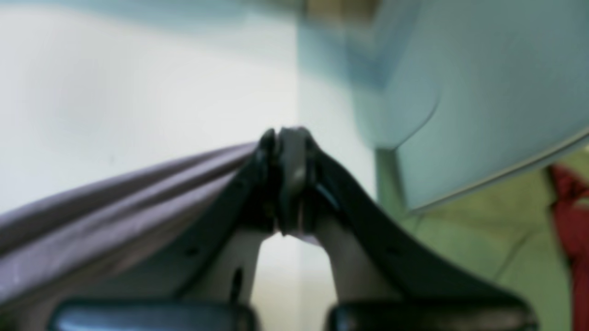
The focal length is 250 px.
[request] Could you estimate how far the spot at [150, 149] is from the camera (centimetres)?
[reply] 30.4 cm
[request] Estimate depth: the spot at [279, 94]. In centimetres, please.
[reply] 39.5 cm
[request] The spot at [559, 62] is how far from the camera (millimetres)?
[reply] 202 mm
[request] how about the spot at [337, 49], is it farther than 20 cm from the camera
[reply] yes
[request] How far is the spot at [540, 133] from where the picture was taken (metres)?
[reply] 0.212 m
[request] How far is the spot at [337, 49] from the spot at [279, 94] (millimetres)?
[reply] 167 mm
